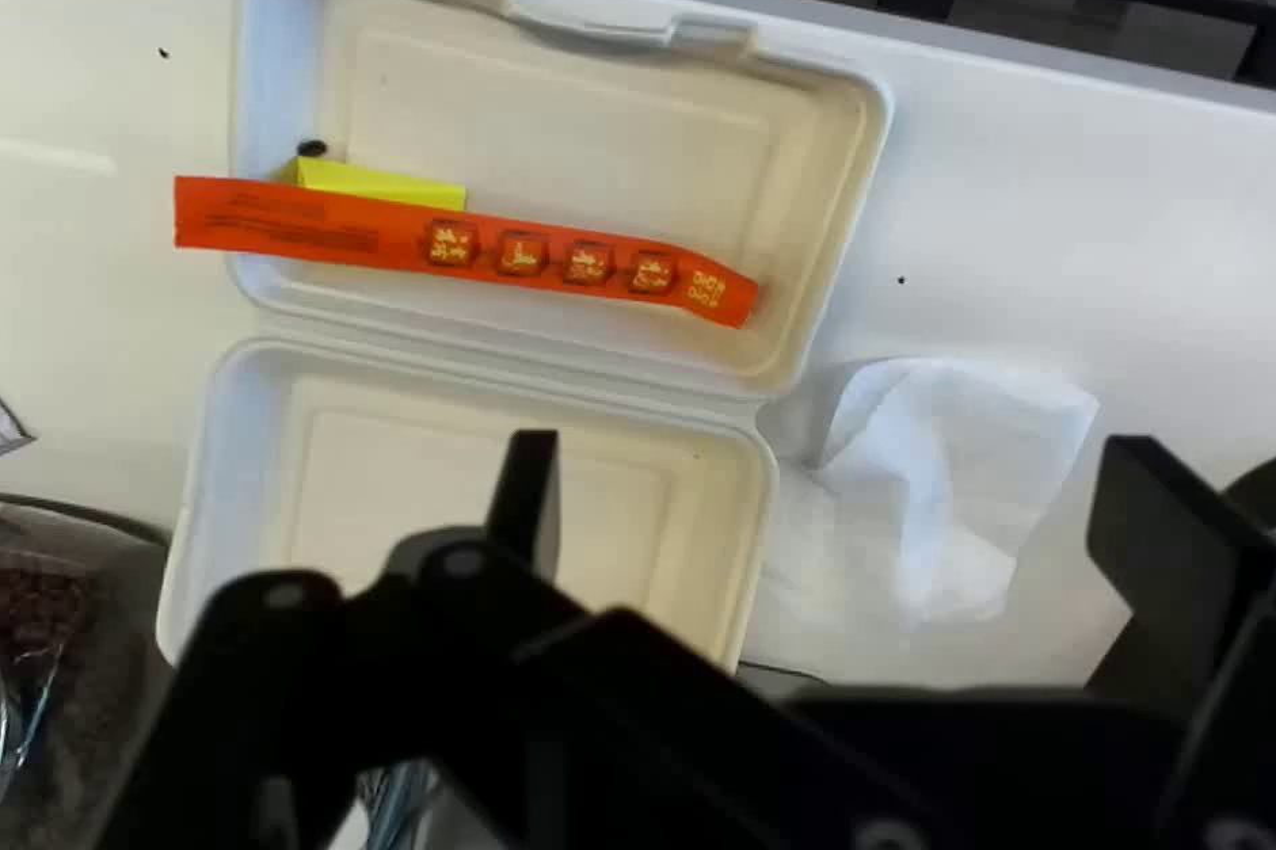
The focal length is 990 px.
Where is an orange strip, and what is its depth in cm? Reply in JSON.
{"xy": [239, 214], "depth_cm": 36.0}
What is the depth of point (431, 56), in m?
0.36
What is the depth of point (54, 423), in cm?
48.7
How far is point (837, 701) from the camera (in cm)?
9.7
